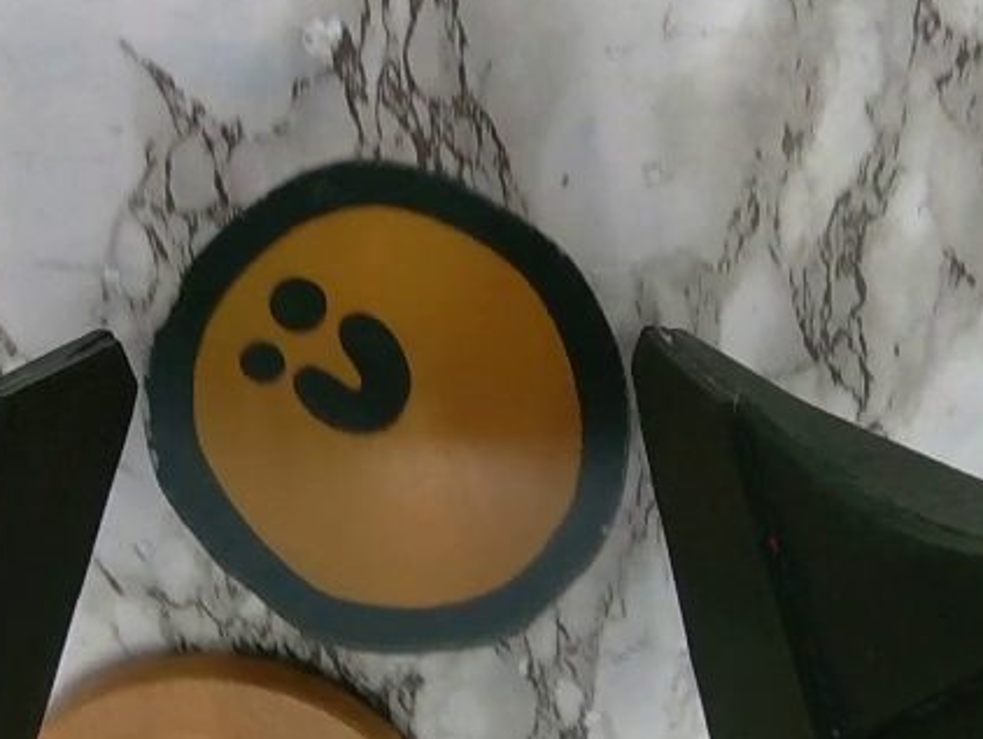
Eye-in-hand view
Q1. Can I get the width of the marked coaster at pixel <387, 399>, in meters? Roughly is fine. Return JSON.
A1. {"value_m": 0.09}

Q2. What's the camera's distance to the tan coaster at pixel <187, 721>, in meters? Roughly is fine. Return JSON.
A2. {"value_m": 0.17}

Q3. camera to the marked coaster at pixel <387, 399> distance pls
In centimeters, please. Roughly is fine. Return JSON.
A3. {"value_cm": 16}

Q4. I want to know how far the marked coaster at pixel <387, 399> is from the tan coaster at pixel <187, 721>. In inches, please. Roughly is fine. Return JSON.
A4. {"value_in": 3}

